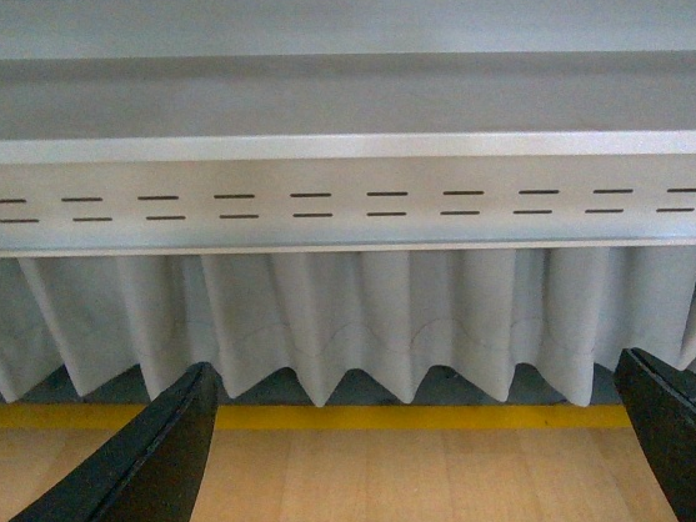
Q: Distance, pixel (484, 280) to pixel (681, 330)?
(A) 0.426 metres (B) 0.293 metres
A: (B)
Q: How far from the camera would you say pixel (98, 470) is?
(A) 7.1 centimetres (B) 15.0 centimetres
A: (A)
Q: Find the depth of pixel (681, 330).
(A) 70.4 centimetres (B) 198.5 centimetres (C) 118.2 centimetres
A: (A)
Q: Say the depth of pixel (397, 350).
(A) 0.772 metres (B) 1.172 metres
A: (A)
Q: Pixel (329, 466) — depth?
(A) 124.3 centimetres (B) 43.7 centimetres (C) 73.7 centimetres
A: (C)
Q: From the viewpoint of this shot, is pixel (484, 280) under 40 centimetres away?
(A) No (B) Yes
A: (A)
